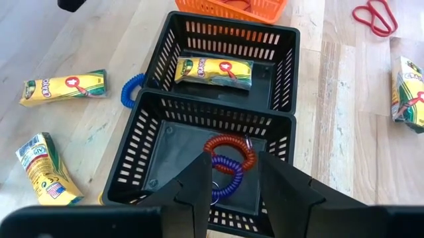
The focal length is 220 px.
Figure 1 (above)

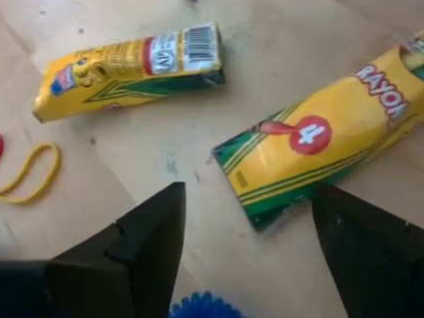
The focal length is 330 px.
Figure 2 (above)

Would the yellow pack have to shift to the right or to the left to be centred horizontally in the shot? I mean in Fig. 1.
Right.

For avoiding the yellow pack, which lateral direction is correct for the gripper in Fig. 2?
Left.

